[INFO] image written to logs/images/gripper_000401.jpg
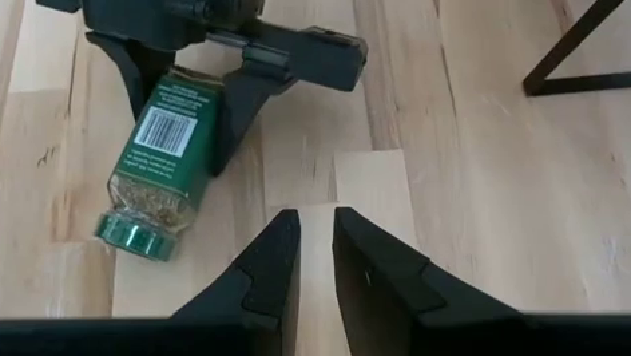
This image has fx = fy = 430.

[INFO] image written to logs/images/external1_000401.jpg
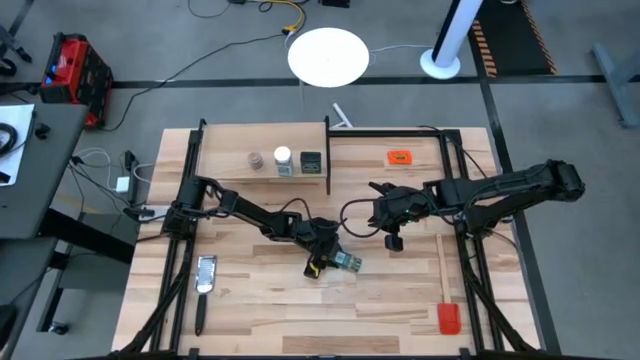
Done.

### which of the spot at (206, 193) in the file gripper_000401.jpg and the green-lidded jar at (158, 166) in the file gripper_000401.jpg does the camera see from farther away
Looks like the spot at (206, 193) in the file gripper_000401.jpg.

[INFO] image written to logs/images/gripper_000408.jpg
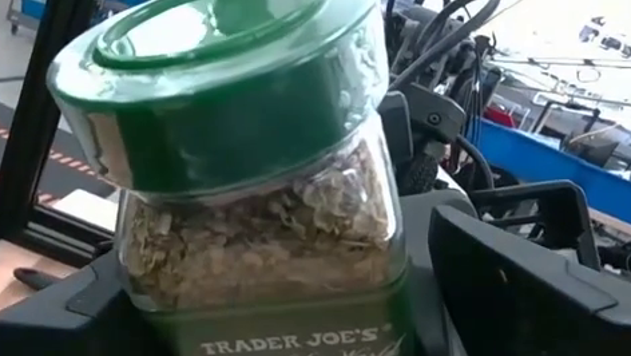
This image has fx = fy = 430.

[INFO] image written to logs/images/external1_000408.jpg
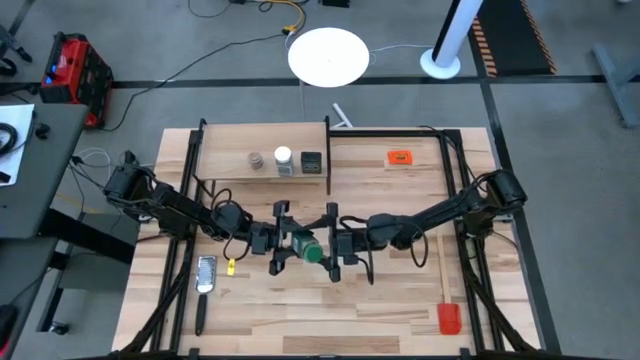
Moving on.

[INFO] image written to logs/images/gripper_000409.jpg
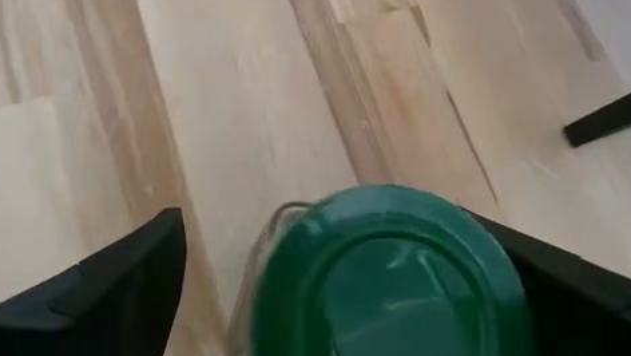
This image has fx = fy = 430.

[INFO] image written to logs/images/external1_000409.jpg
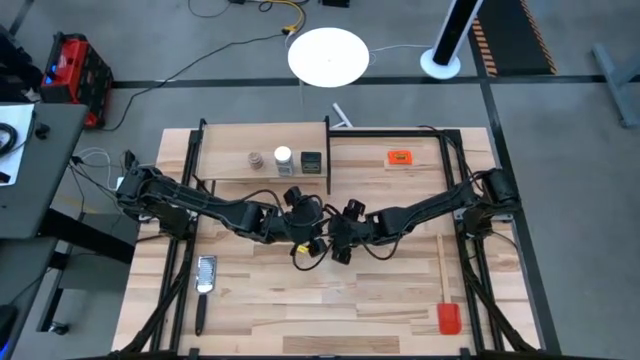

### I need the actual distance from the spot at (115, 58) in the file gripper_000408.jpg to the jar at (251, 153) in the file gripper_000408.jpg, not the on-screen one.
Estimated: 2.6 cm.

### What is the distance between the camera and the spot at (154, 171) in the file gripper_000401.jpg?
The spot at (154, 171) in the file gripper_000401.jpg sits about 22.4 cm away.

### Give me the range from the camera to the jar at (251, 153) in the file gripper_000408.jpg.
The depth is 5.8 cm.

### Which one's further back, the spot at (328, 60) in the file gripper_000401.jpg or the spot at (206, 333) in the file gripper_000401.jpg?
The spot at (328, 60) in the file gripper_000401.jpg, I'd say.

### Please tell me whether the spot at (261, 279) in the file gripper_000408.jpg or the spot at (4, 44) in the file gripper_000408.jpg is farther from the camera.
Probably the spot at (4, 44) in the file gripper_000408.jpg.

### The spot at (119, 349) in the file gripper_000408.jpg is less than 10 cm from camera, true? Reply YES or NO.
YES

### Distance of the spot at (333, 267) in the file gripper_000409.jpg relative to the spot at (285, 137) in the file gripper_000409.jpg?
It's about 12.3 cm.

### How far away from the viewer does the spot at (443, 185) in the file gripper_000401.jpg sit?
About 27.3 cm.

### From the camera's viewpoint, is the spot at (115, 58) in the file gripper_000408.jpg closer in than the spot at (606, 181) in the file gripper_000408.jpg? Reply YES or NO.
YES

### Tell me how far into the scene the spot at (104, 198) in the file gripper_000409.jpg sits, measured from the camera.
Around 16.5 cm.

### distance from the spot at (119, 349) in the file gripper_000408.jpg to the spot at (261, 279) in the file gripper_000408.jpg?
They're about 2.4 cm apart.

